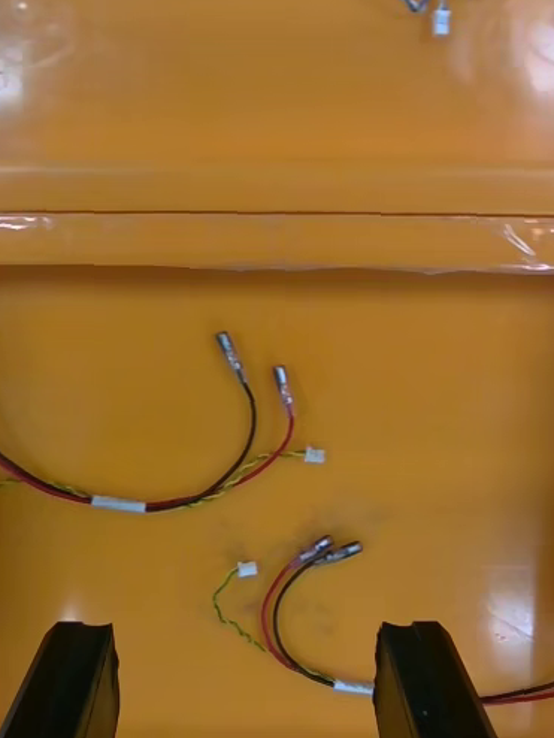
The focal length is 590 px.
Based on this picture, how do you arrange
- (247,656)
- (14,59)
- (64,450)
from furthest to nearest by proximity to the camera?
(247,656)
(64,450)
(14,59)

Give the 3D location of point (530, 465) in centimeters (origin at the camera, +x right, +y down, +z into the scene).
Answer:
(11.0, 4.2, 26.1)

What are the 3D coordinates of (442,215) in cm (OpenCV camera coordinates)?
(4.8, -4.5, 17.3)

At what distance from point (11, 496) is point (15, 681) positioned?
0.099 meters

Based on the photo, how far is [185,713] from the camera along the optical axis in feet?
0.949

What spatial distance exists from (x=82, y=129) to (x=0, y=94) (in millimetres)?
34

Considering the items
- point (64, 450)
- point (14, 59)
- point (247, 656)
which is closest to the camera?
point (14, 59)

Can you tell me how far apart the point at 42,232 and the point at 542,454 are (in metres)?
0.219

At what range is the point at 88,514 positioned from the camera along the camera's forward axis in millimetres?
261

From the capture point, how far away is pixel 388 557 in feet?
0.886

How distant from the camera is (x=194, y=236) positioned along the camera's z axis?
0.171 meters

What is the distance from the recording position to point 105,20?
213 mm

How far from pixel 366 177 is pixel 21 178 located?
3.97 inches

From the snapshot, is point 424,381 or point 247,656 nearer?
point 424,381

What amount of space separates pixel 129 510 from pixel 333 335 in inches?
4.60

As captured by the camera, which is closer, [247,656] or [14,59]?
[14,59]

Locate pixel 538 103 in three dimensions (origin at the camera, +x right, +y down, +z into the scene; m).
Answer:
(0.099, -0.101, 0.225)

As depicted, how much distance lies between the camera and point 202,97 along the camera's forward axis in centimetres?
22.1

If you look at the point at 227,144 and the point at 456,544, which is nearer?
the point at 227,144

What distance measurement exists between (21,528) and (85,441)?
0.053m

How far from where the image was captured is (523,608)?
0.279 metres

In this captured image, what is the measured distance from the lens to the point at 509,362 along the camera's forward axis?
0.250 metres

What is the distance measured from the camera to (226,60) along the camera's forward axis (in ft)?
0.714
